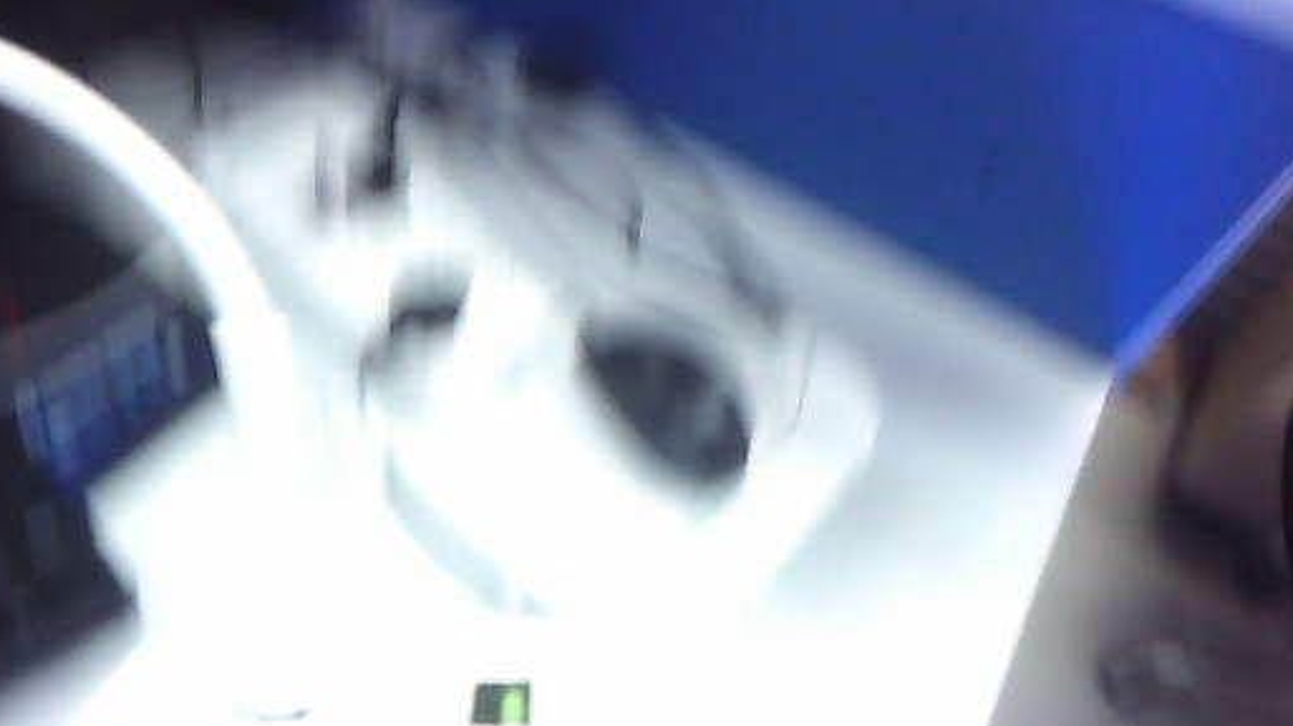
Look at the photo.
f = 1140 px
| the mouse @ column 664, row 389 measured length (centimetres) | 10 |
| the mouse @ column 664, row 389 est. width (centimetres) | 5 |
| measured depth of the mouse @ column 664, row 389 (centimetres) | 54 |
